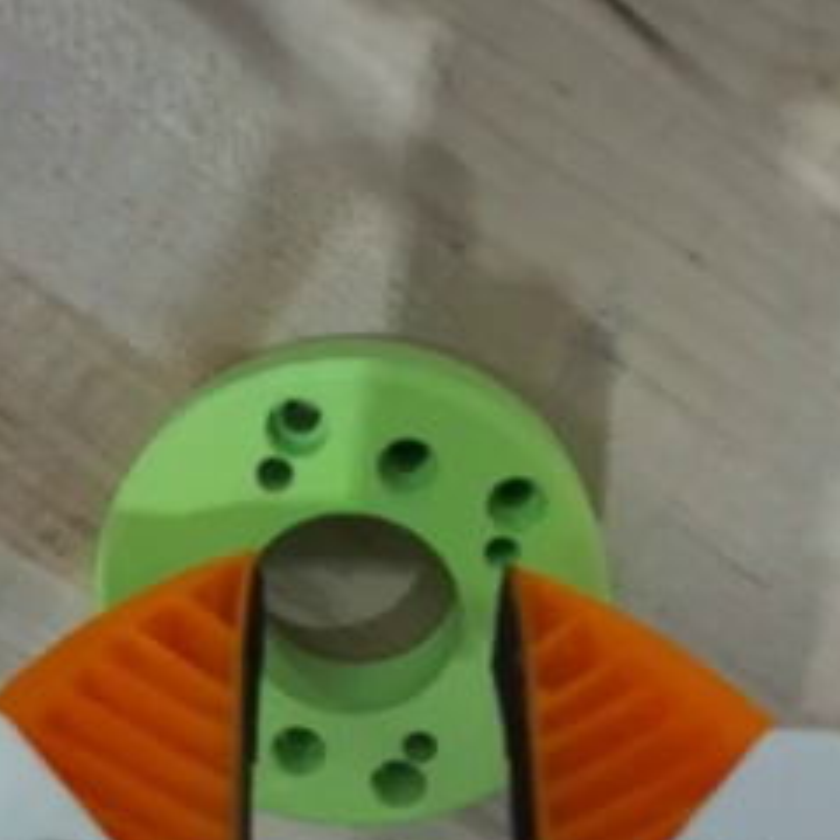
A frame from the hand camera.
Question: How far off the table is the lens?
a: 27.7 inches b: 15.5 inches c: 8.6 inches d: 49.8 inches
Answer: c

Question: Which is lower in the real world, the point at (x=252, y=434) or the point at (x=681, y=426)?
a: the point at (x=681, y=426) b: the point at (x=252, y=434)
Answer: a

